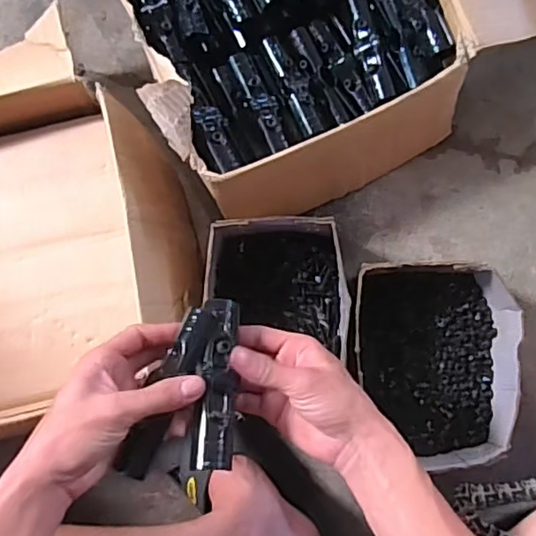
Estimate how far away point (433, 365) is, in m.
0.59
